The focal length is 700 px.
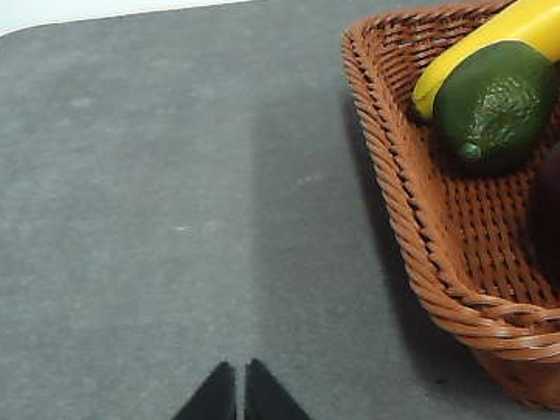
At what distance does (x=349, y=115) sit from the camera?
46.8cm

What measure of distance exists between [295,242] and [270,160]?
0.089 metres

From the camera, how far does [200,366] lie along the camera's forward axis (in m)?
0.287

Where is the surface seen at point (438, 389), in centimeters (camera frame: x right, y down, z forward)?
(5.9, 6.7, 26.8)

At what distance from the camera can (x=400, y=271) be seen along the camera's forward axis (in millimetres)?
326

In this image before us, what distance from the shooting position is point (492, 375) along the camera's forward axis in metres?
0.257

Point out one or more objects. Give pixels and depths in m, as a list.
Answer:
- green fruit (497, 101): 0.341 m
- brown wicker basket (463, 282): 0.228 m

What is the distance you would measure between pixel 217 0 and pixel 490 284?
496 millimetres

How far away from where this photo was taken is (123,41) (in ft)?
2.139

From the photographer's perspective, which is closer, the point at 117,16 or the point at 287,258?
the point at 287,258

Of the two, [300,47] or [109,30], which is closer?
[300,47]

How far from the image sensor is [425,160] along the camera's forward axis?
0.382m

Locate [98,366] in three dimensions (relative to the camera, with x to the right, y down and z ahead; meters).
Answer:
(-0.076, 0.066, 0.292)

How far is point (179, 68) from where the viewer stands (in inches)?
22.65

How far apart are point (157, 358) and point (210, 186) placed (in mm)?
138

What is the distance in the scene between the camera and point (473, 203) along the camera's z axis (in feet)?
1.147

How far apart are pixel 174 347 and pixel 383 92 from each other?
164 millimetres

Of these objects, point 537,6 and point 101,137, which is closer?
point 537,6
